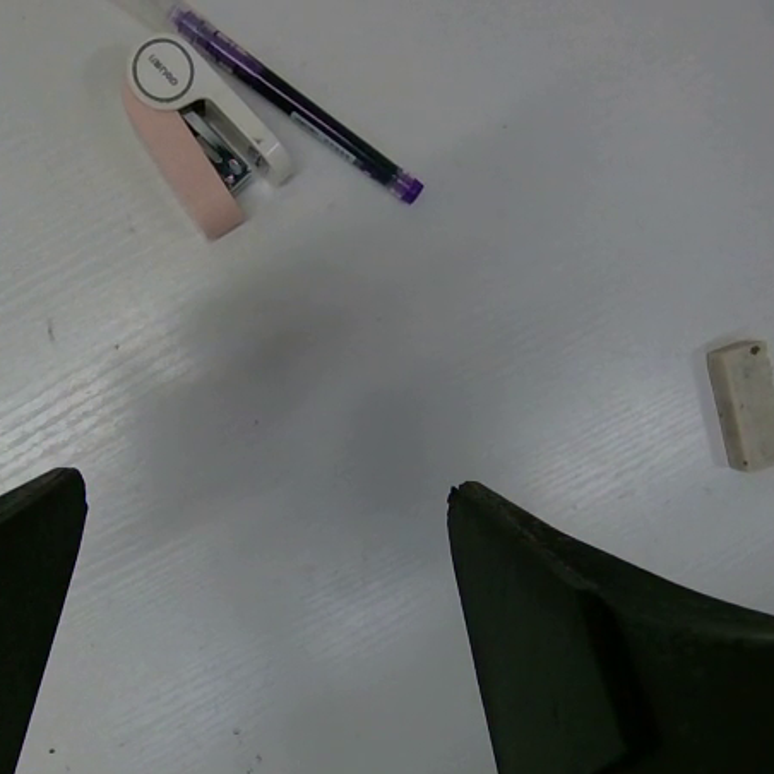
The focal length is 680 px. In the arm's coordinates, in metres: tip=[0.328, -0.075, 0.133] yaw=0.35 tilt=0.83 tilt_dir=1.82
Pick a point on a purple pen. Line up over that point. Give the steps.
Purple pen: at (298, 107)
Going straight down, the gripper lands at: (242, 441)
Error right in the image: about 0.020 m
Error up in the image: about 0.129 m
Image right, in the arm's axes = (cos(yaw), sin(yaw)) = (cos(0.35), sin(0.35)) = (0.939, 0.343)
Image up, in the arm's axes = (-sin(yaw), cos(yaw)) = (-0.343, 0.939)
Move = error right * image right + error up * image up = 0.020 * (0.939, 0.343) + 0.129 * (-0.343, 0.939) = (-0.025, 0.128) m
New position = tip + move = (0.328, -0.075) + (-0.025, 0.128) = (0.303, 0.053) m
Distance to move = sqrt((-0.025)^2 + 0.128^2) = 0.130 m
Lined up to begin with (within 0.02 m)? 0.130 >= 0.02, so no
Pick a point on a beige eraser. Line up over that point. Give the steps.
Beige eraser: at (747, 403)
Going straight down, the gripper lands at: (242, 441)
Error right in the image: about 0.214 m
Error up in the image: about 0.017 m
Image right, in the arm's axes = (cos(yaw), sin(yaw)) = (cos(0.35), sin(0.35)) = (0.939, 0.343)
Image up, in the arm's axes = (-sin(yaw), cos(yaw)) = (-0.343, 0.939)
Move = error right * image right + error up * image up = 0.214 * (0.939, 0.343) + 0.017 * (-0.343, 0.939) = (0.195, 0.089) m
New position = tip + move = (0.328, -0.075) + (0.195, 0.089) = (0.523, 0.014) m
Distance to move = sqrt(0.195^2 + 0.089^2) = 0.214 m
Lined up to begin with (within 0.02 m)? 0.214 >= 0.02, so no
